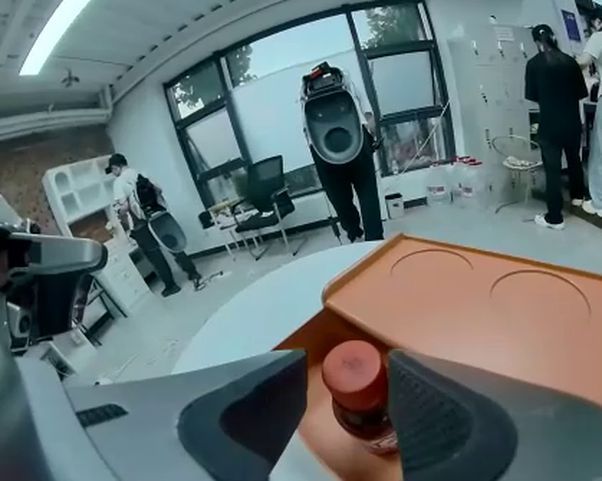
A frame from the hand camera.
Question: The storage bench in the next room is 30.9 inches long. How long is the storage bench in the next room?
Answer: The storage bench in the next room is 30.9 inches long.

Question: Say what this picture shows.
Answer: A gripper is positioned around a small bottle with a red cap beside an orange tray on a white table, with several people standing in the room behind.

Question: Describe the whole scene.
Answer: This is a wide-angle view of a bright room with large windows, lockers, shelves and chairs. In the foreground, two dark gripper fingers are on either side of a small red-capped bottle next to an orange tray on a white table. Several people in dark trousers stand further back, two of them carrying bulky gear with a large grey rounded part.

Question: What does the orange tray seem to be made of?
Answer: Smooth plastic, it seems

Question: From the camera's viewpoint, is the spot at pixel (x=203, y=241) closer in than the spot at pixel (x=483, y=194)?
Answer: Nope.

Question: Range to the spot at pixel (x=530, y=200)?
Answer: Looks like 1.53 m.

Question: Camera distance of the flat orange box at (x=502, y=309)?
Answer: It's 0.12 m away.

